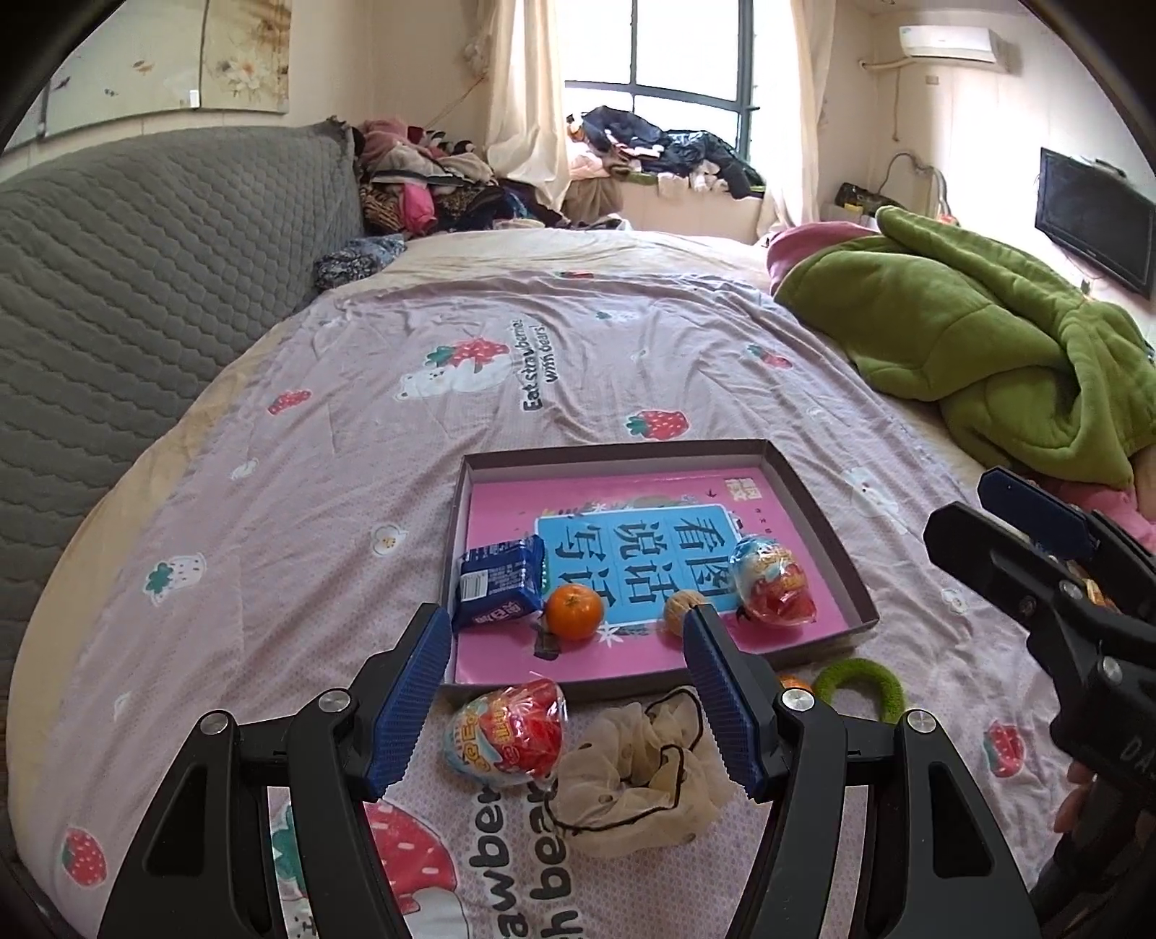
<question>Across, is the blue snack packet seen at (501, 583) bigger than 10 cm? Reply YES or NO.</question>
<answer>NO</answer>
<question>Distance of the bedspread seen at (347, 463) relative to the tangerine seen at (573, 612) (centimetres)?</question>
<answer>~30.0 cm</answer>
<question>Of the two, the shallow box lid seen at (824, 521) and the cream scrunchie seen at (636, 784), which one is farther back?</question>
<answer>the shallow box lid</answer>
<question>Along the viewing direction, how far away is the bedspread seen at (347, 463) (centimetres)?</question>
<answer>~43.0 cm</answer>
